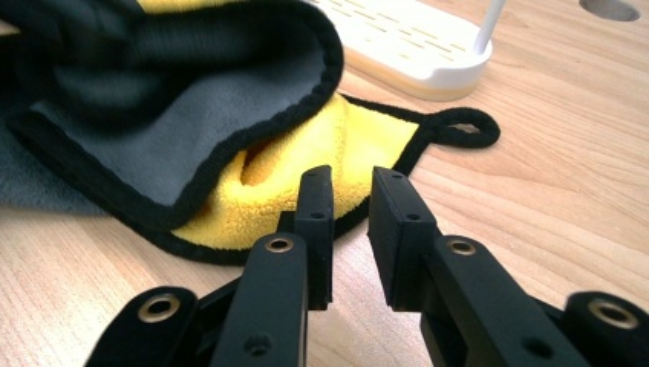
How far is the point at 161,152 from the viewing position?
0.153 m

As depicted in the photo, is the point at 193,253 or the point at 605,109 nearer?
the point at 193,253

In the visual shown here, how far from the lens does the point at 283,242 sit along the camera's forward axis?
73mm

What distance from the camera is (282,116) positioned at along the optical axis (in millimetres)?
139

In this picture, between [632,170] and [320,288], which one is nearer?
[320,288]

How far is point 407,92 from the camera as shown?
213 mm

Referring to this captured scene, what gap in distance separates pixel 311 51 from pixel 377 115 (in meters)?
0.059

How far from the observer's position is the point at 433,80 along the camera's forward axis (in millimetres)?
201

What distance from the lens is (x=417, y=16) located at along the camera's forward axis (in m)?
0.241

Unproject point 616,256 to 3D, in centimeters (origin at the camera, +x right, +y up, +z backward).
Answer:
(13.2, -3.3, -14.9)

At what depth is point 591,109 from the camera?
0.213 m

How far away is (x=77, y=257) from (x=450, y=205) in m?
0.172

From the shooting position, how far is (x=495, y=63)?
0.241 metres

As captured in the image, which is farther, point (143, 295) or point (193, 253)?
point (193, 253)

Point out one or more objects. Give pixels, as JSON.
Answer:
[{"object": "cloth", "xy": [306, 161]}]

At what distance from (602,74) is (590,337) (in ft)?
0.868

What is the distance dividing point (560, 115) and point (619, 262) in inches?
3.94

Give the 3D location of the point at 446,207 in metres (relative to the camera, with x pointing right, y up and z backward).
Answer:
(0.060, -0.012, -0.163)
